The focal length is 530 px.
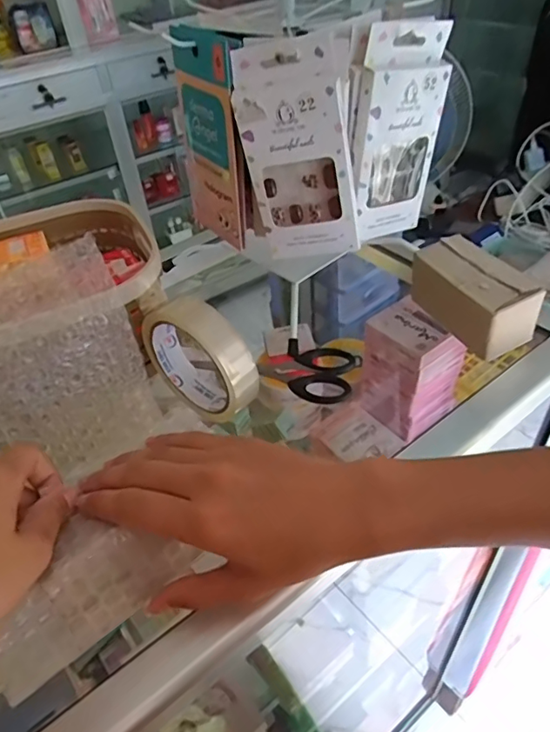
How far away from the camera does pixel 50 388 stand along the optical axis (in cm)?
35.3

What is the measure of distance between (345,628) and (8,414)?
3.668 feet

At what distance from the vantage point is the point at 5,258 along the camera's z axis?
0.440 meters

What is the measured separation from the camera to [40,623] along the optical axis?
0.255 meters

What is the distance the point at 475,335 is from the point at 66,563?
335mm

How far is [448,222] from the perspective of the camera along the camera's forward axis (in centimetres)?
102.0

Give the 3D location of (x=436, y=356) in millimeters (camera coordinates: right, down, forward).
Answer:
(158, -10, 524)

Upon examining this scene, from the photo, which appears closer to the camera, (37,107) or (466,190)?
(37,107)

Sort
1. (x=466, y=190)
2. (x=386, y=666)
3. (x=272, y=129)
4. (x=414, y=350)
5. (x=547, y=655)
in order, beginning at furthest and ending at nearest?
(x=466, y=190) > (x=386, y=666) > (x=547, y=655) > (x=414, y=350) > (x=272, y=129)

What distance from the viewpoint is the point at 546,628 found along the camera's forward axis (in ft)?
3.187

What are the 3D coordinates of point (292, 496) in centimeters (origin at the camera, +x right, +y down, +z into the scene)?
(0.9, 6.6, 27.0)

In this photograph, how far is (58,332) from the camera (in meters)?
0.352

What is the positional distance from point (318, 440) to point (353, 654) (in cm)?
82.4

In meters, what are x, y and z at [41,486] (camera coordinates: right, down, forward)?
(-0.128, 0.066, 0.294)

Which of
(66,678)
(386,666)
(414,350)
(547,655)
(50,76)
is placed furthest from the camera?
(50,76)

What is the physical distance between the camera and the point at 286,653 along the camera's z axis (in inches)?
47.56

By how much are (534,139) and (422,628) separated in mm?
1080

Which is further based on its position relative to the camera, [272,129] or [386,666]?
[386,666]

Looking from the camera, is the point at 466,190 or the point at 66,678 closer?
the point at 66,678

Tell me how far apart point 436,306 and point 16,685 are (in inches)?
15.47

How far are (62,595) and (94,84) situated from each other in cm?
163.6

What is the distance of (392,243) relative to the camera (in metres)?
0.541

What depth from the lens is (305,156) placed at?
14.15 inches
